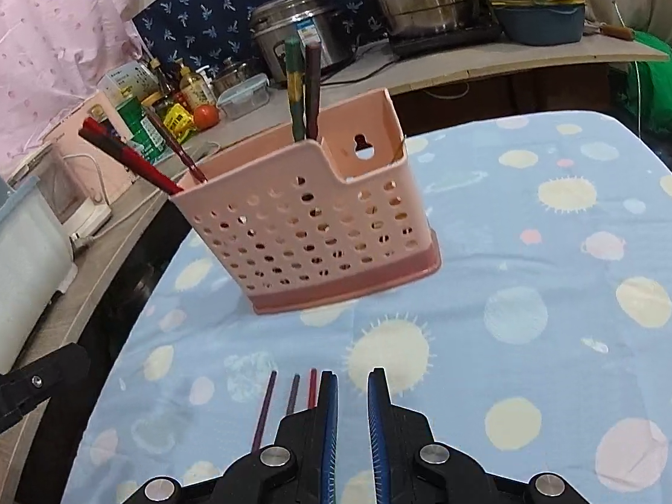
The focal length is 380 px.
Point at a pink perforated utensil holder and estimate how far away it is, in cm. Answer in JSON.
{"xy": [310, 224], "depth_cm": 27.5}
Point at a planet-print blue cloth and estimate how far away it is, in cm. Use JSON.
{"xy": [591, 333], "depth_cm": 21.3}
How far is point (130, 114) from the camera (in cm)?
74.5
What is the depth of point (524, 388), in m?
0.211
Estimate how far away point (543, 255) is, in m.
0.274
